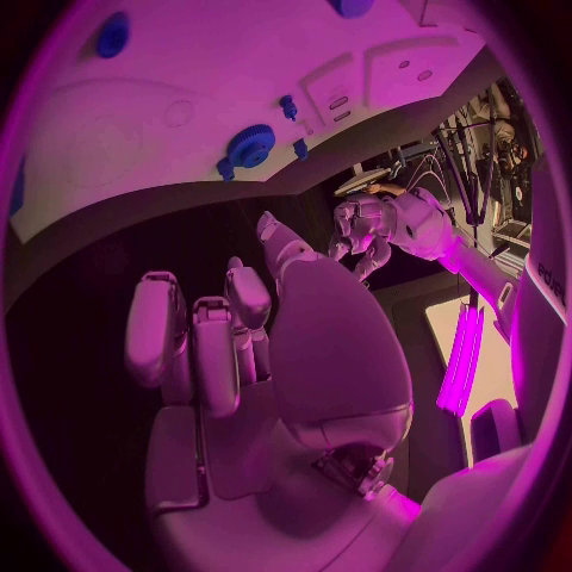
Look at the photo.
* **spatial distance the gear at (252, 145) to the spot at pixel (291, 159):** 0.149 m
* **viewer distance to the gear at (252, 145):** 0.154 m
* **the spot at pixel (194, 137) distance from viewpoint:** 0.110 m
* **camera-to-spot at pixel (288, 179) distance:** 0.427 m
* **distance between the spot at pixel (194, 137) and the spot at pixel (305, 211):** 1.701 m
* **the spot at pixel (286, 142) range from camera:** 0.207 m
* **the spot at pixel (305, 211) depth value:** 1.683 m
